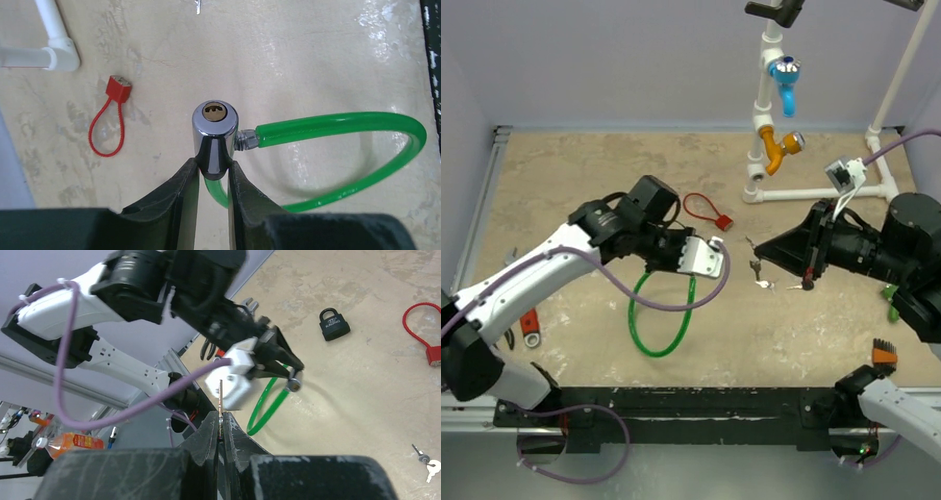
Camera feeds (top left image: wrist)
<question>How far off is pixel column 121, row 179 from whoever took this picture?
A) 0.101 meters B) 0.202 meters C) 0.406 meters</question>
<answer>C</answer>
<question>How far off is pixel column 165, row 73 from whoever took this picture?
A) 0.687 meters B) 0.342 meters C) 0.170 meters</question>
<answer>B</answer>
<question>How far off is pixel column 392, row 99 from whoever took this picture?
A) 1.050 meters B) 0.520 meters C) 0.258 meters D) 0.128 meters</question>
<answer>C</answer>
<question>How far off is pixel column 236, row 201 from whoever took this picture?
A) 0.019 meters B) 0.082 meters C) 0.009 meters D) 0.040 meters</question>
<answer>B</answer>
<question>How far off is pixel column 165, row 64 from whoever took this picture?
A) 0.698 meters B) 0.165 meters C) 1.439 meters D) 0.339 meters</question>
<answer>D</answer>
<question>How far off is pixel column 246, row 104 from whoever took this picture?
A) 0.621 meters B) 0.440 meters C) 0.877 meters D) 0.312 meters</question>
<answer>D</answer>
